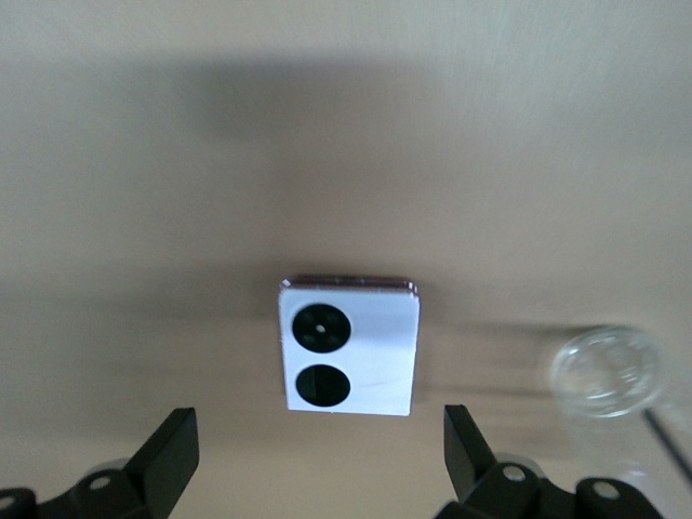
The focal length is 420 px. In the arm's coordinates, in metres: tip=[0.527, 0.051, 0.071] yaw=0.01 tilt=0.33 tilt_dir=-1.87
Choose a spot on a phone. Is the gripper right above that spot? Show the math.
Phone: at (348, 346)
Going straight down, the gripper lands at: (339, 319)
Offset right in the image ≈ 0.005 m
Offset up in the image ≈ -0.017 m
Image right, in the arm's axes = (cos(yaw), sin(yaw)) = (cos(0.01), sin(0.01)) = (1.000, 0.010)
Image up, in the arm's axes = (-sin(yaw), cos(yaw)) = (-0.010, 1.000)
Move = offset right × image right + offset up × image up = 0.005 × (1.000, 0.010) + (-0.017) × (-0.010, 1.000) = (0.005, -0.017) m
New position = tip + move = (0.527, 0.051) + (0.005, -0.017) = (0.532, 0.034) m
Distance to move = √(0.005² + (-0.017)²) = 0.018 m
Lined up (within 0.02 m)? 0.018 < 0.02, so yes
